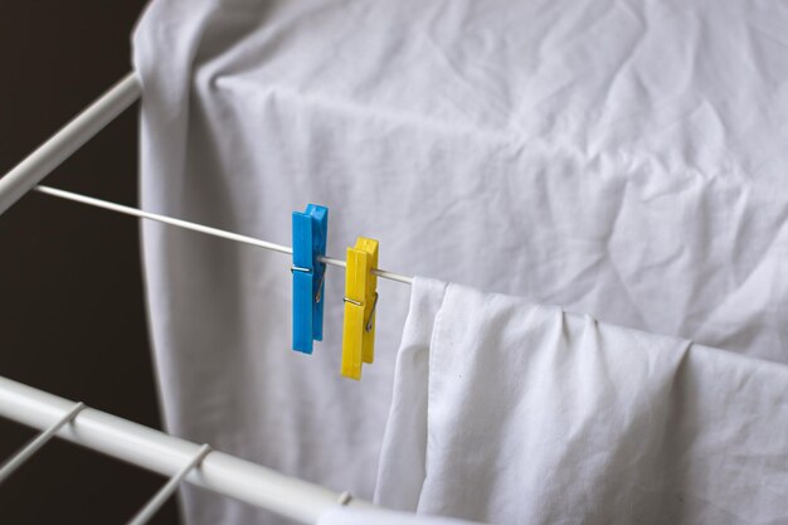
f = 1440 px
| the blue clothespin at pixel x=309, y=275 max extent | 0.07 m |
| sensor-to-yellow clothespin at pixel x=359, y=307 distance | 0.70 m |
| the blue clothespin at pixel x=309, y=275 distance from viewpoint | 0.71 m |
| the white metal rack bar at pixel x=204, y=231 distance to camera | 0.73 m |
